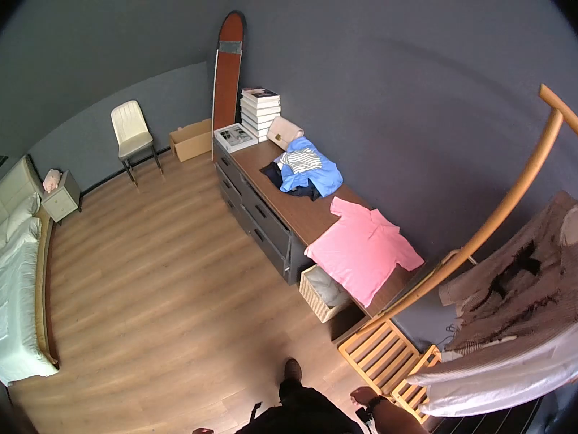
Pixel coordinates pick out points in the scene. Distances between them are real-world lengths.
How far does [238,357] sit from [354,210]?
42.54 inches

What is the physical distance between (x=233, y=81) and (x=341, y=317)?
1.795 m

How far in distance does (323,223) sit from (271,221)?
0.287m

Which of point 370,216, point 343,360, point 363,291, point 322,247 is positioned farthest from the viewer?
point 343,360

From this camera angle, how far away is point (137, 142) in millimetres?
1754

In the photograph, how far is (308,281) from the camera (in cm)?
124.1

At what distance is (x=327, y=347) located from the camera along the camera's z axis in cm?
117.9

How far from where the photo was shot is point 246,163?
125.0 centimetres

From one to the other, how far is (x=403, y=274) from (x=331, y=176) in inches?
22.45

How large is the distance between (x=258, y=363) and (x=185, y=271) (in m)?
0.856

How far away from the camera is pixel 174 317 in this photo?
1.239 m

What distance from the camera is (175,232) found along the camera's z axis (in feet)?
5.480

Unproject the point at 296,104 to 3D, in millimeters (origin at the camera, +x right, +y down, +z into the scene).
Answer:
(47, -649, 1171)

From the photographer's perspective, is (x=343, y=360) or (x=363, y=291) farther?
(x=343, y=360)

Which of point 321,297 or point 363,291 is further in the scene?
point 321,297

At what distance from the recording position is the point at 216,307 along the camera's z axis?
1.324 m

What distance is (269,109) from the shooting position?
1261mm

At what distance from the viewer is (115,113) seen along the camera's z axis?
159.6 centimetres

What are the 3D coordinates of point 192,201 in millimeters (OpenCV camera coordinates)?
(-898, -141, 1918)

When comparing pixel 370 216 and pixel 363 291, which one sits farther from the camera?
pixel 370 216

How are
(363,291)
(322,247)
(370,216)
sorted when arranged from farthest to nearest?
(370,216) → (322,247) → (363,291)

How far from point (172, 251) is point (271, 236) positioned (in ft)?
3.128

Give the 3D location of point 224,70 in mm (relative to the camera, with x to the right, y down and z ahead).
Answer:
(-522, -1176, 1447)
